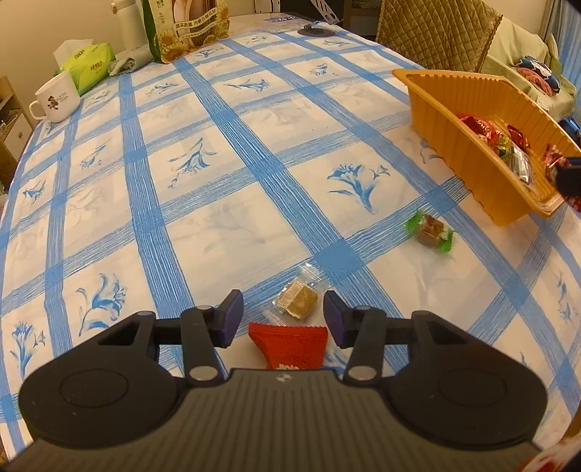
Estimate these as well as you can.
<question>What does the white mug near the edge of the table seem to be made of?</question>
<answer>It seems to be made of ceramic.</answer>
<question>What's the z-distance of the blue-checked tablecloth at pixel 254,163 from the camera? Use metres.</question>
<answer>The distance from the camera to the blue-checked tablecloth at pixel 254,163 is 0.251 meters.</answer>
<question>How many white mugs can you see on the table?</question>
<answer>Just one.</answer>
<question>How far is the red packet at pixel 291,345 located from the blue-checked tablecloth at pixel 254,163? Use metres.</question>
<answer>distance from the red packet at pixel 291,345 to the blue-checked tablecloth at pixel 254,163 is roughly 0.170 meters</answer>
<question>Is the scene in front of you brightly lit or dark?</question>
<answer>The scene is brightly lit, and the tabletop is easy to see.</answer>
